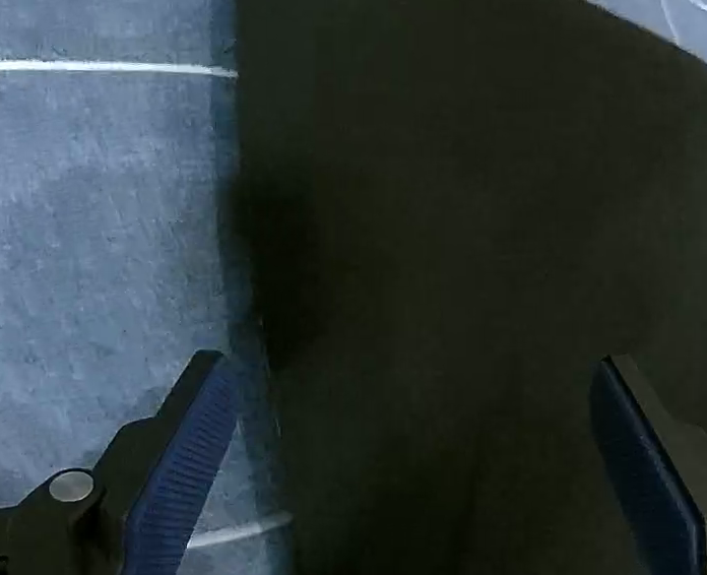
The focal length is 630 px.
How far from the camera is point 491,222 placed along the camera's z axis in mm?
193

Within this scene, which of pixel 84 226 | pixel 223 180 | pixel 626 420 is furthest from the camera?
pixel 223 180

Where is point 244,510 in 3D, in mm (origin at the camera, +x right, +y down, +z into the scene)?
(-28, 56, 148)

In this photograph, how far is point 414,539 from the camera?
15.9cm

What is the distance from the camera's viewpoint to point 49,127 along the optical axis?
146 millimetres

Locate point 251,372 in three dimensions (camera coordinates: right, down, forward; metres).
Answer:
(-0.026, 0.022, 0.159)

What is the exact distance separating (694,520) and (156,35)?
0.175 meters

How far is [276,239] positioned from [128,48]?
70 millimetres

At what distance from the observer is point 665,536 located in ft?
0.243

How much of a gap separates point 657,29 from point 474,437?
284 millimetres

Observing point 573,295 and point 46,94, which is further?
point 573,295

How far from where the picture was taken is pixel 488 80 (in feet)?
0.675

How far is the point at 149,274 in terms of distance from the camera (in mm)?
152

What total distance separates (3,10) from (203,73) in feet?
0.209

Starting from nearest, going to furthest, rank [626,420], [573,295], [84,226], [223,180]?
1. [626,420]
2. [84,226]
3. [223,180]
4. [573,295]

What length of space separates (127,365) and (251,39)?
0.326 ft

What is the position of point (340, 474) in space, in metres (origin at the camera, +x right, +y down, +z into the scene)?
(-0.004, 0.049, 0.157)

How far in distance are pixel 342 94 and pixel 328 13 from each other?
2.9 cm

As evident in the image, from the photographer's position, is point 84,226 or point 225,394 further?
point 84,226

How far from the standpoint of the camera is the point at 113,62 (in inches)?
6.20

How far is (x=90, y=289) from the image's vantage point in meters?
0.144

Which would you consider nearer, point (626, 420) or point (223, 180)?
point (626, 420)

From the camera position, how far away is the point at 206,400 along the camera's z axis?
10.1cm
